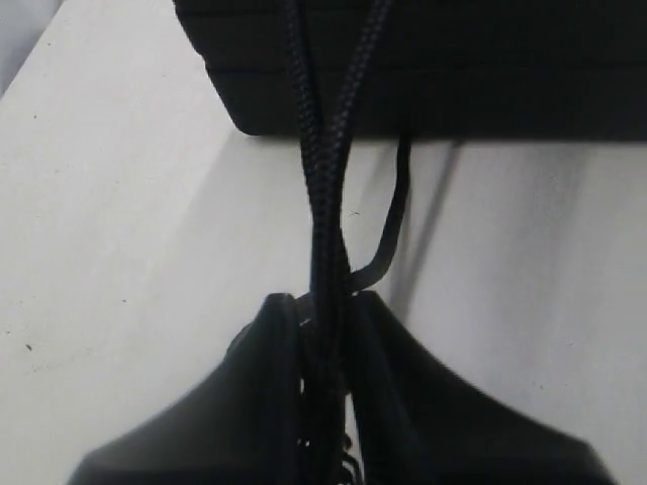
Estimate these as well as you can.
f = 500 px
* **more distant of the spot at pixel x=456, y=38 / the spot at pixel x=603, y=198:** The spot at pixel x=603, y=198
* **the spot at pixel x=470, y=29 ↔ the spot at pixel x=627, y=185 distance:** 5.0in
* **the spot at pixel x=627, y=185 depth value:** 10.5in
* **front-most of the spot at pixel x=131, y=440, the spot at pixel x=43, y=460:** The spot at pixel x=131, y=440
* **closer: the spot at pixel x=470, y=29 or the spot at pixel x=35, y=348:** The spot at pixel x=470, y=29
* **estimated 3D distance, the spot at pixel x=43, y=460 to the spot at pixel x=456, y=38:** 12.1in
